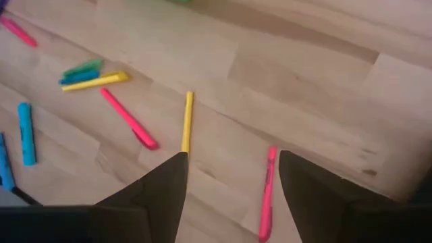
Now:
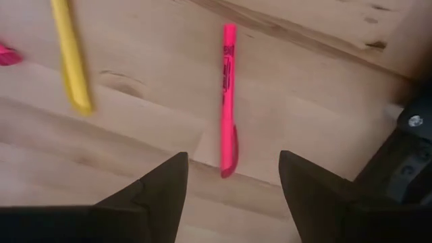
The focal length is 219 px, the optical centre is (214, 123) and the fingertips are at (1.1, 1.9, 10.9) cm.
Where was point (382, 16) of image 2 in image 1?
[369, 156]
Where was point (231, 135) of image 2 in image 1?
[268, 214]
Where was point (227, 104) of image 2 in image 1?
[267, 192]
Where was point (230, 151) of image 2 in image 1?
[266, 225]
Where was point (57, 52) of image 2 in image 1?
[176, 146]
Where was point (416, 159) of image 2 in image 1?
out of view
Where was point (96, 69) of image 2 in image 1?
[194, 159]
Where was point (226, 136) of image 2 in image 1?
[264, 213]
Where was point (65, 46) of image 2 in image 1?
[183, 146]
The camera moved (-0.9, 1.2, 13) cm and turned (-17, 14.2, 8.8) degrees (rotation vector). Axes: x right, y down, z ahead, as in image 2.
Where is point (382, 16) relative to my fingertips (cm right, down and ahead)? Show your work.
Same point in image 1: (369, 156)
Lens distortion: small
Corrected for the turn = (369, 156) rotated by (17, -14.2, -8.8) degrees = (298, 73)
Parallax in x = 298 - 382 = -84 px
Pixels from centre = 298 - 214 = 84 px
Depth = (focal length × move right - pixels from centre × move ahead) / parallax = (219 × (-0.9) - 84 × 13) / (-84) = (-197.1 - 1092) / (-84) = -1289.1 / (-84) = 15.3 cm
Right of the camera ≈ 11.9 cm
Down from the camera ≈ -7.6 cm
From the fingertips = (right, down, depth) - fingertips = (11.9, -7.6, 15.3) - (1.1, 1.9, 10.9) = (10.8, -9.5, 4.4) cm
Between the fingers? no
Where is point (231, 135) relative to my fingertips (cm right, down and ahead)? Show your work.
Same point in image 1: (268, 214)
Lens distortion: small, but the parallax is too slight for a reliable depth
Estimated depth ≈ 19.7 cm
Right of the camera = (x - centre x) × depth / focal length = (231 - 214) × 19.7 / 219 = 1.5 cm
Down from the camera = (y - centre y) × depth / focal length = (135 - 123) × 19.7 / 219 = 1.1 cm
From the fingertips = (right, down, depth) - fingertips = (1.5, 1.1, 19.7) - (1.1, 1.9, 10.9) = (0.4, -0.8, 8.8) cm
Between the fingers? no
